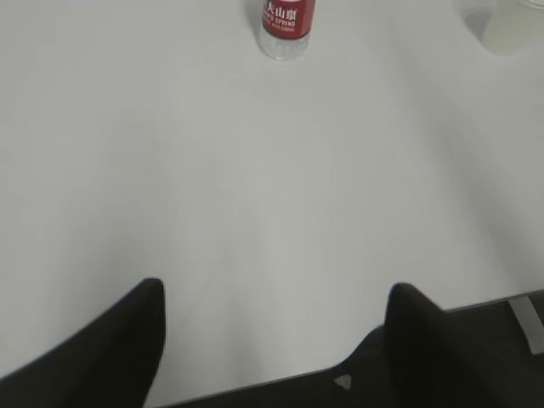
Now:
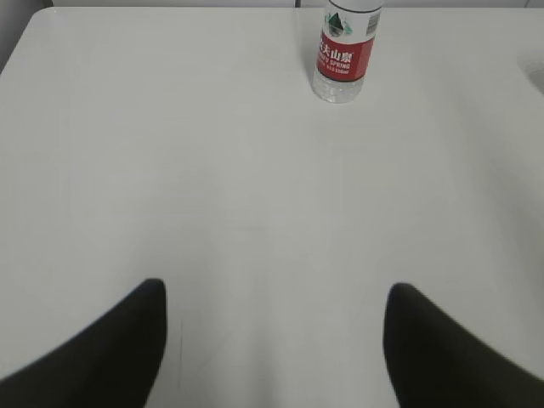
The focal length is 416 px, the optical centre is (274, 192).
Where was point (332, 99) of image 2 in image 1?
[280, 57]
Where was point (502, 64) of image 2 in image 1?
[440, 11]
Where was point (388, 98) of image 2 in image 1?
[334, 52]
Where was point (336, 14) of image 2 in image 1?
out of view
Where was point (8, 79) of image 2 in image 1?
out of view
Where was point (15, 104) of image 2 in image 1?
out of view
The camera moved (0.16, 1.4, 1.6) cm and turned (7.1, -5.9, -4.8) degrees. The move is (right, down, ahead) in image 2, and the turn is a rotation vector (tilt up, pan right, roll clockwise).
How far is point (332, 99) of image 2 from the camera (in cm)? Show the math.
In image 1: (280, 57)
Lens distortion: small
Corrected for the turn = (280, 57) rotated by (-7.1, 5.9, 4.8) degrees = (331, 114)
Shift in y = 114 - 99 = 15 px
Pixels from centre = 114 - 192 = -78 px
Depth = (focal length · move down - pixels from centre · move ahead) / shift = (416 · 1.4 - (-78) · 1.6) / 15 = (582.4 - (-124.8)) / 15 = 707.2 / 15 = 47.1 cm
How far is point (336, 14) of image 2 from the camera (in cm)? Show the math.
In image 1: out of view, so can't triangulate
Depth ≈ 39.9 cm
